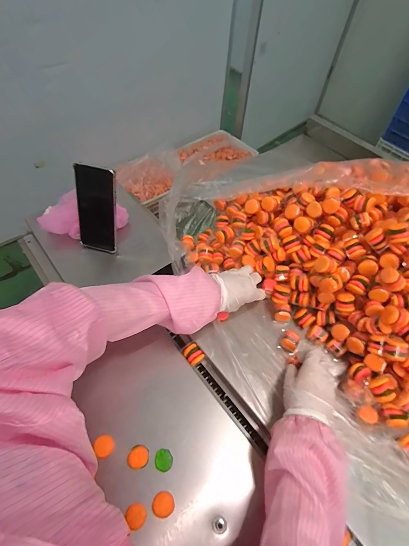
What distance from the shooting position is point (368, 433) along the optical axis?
17.87 inches

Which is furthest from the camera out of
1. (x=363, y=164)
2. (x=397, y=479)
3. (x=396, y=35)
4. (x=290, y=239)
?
(x=396, y=35)

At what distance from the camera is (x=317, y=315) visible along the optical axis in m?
0.544

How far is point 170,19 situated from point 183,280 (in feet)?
3.134

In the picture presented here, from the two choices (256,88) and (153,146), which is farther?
(256,88)

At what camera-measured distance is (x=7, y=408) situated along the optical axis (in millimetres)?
244

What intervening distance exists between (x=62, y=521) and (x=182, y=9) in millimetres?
1267

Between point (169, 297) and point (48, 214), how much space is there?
1.190 ft

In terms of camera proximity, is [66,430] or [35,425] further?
[66,430]

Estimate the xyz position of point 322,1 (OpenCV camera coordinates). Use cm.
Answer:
(65.7, -151.3, 162.6)

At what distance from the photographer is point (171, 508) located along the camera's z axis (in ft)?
1.289

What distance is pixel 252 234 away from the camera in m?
0.603

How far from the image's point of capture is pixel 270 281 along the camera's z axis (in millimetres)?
577

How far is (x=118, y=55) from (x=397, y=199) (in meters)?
0.883

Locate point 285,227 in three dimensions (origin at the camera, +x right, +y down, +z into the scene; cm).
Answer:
(15.9, -8.9, 57.2)

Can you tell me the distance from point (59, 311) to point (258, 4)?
1.822m

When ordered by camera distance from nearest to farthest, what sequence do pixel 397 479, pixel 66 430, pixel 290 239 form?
pixel 66 430
pixel 397 479
pixel 290 239

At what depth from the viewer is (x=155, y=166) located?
158.0cm

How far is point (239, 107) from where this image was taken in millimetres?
1795

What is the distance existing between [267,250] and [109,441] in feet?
1.375

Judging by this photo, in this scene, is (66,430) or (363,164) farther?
(363,164)

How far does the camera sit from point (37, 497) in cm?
23.4

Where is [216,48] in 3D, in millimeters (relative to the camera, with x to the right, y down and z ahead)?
(52, -998, 1297)
